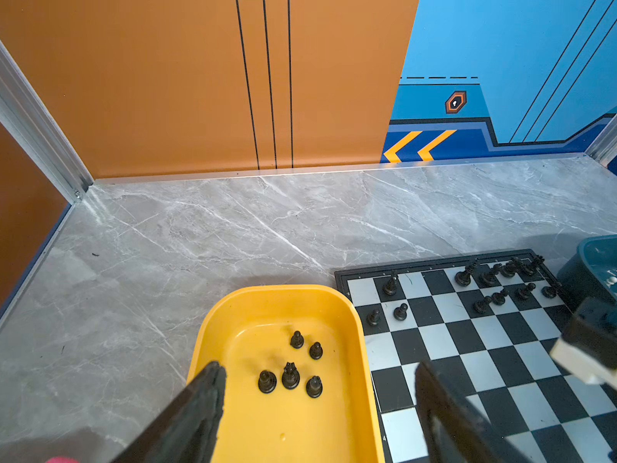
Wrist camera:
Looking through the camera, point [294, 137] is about 526 mm away.
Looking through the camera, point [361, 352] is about 250 mm away.
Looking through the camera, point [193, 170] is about 549 mm away.
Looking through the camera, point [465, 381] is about 275 mm away.
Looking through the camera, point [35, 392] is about 287 mm away.
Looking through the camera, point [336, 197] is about 488 mm away.
